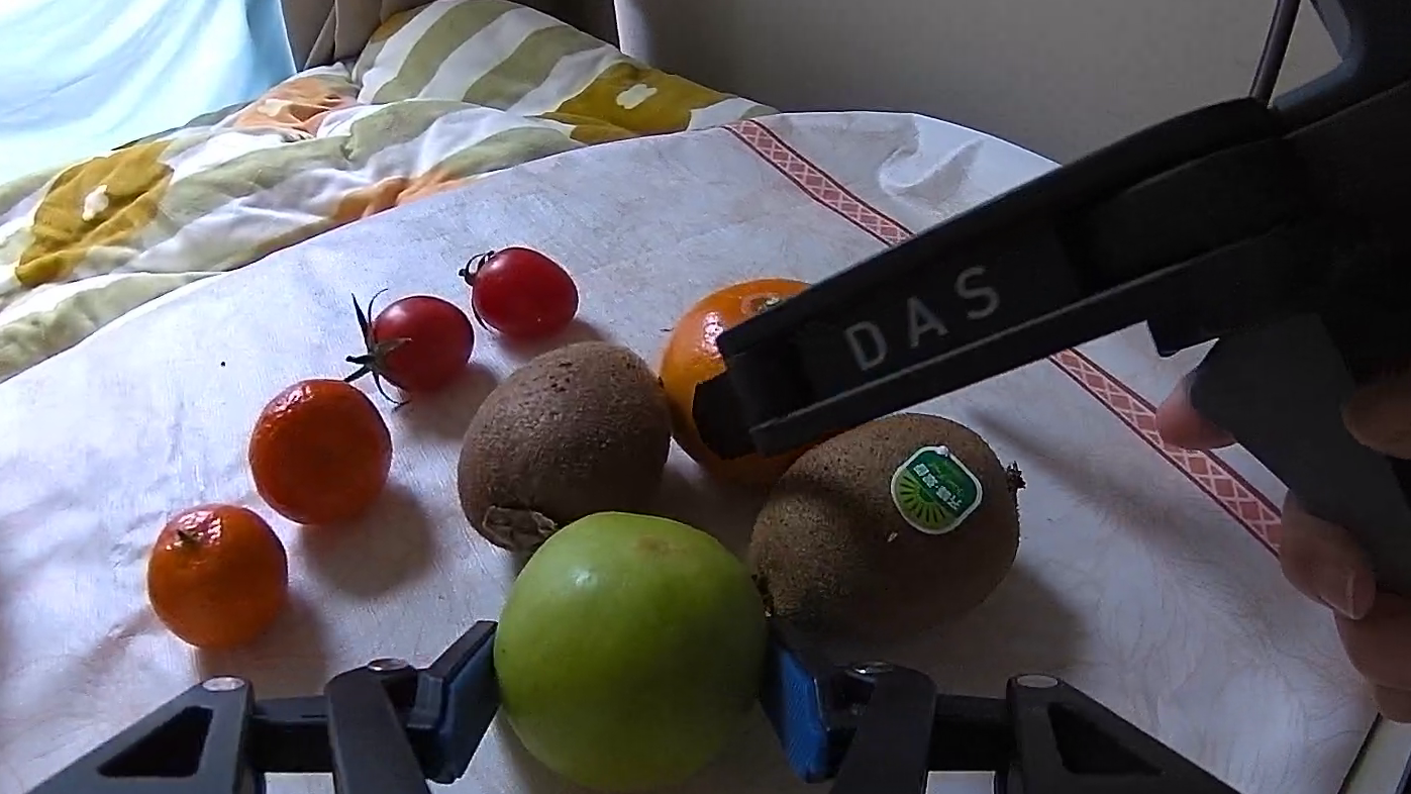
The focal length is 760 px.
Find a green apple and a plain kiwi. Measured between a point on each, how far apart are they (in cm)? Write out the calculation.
Green apple: at (633, 629), depth ≈ 11.6 cm
Plain kiwi: at (572, 437), depth ≈ 16.9 cm
Gap in the image plane ≈ 3.5 cm
Depth gap = 16.9 - 11.6 = 5.3 cm
Distance = √(gap in the image plane² + depth gap²) = √(3.5² + 5.3²) = 6.4 cm
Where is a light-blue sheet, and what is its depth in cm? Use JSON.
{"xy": [106, 9], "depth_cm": 94.5}
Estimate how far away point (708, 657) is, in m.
0.118
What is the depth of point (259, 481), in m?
0.181
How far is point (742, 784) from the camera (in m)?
0.145
